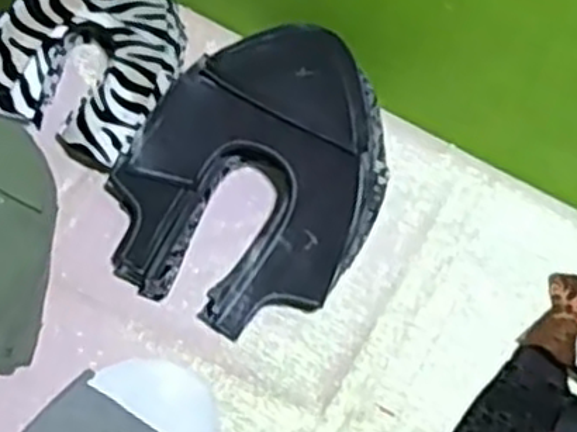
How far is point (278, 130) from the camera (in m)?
0.67
